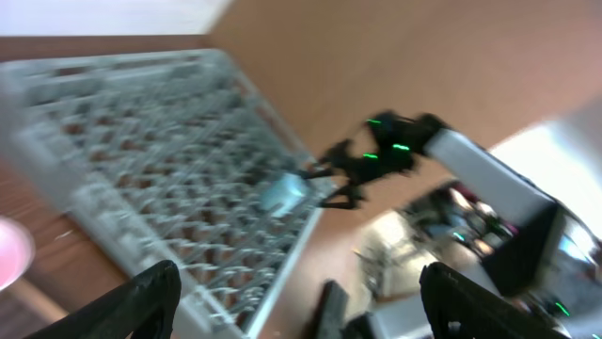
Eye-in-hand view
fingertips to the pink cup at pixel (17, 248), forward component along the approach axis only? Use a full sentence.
Along where the gripper points, the separation between its tips and the pink cup at pixel (17, 248) is 152 mm.
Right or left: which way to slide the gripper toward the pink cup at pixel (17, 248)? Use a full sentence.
Relative to my fingers, the pink cup at pixel (17, 248) is on my left.
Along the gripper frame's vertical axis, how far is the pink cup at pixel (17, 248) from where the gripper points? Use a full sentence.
The gripper's vertical error to the pink cup at pixel (17, 248), expressed in its own frame, is 119 mm down.
